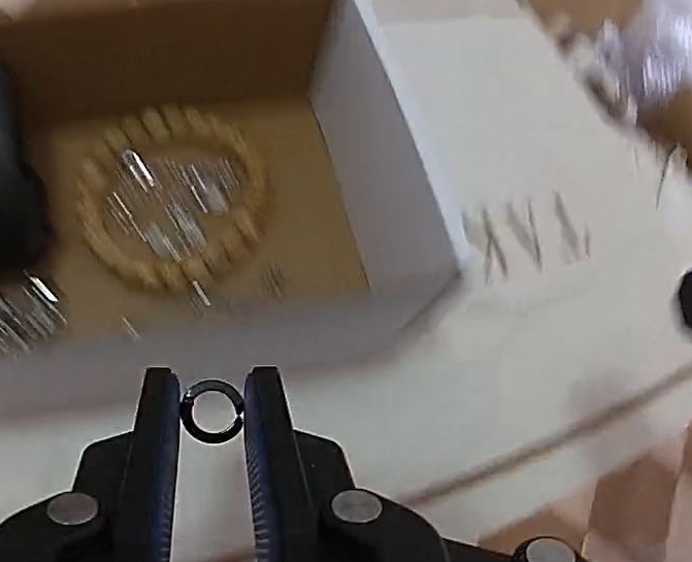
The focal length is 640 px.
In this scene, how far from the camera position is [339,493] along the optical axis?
82 mm

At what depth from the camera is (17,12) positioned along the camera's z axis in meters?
0.177

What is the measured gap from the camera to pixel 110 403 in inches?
7.98

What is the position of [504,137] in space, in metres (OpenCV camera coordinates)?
(0.079, -0.067, 0.296)

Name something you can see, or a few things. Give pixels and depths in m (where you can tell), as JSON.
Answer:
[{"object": "small dark ring", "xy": [210, 430]}, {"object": "wooden bead bracelet", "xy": [172, 206]}, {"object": "open cardboard box", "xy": [394, 129], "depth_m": 0.202}]

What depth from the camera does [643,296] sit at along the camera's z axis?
0.927 ft

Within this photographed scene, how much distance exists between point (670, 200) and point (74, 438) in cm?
67.9

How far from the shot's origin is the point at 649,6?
702 mm

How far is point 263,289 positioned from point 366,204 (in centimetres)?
5.0

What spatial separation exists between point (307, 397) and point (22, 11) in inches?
6.61

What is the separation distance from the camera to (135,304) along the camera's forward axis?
0.218m

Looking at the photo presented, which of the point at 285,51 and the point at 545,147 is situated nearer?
the point at 285,51

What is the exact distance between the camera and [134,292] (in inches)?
8.65

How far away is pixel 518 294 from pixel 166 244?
0.146m

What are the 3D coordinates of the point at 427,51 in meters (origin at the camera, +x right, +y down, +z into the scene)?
(0.045, -0.115, 0.306)

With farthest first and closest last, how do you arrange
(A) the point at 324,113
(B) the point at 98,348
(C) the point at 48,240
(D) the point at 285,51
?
1. (A) the point at 324,113
2. (D) the point at 285,51
3. (C) the point at 48,240
4. (B) the point at 98,348

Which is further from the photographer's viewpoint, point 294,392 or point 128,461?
point 294,392

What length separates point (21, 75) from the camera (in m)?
0.202
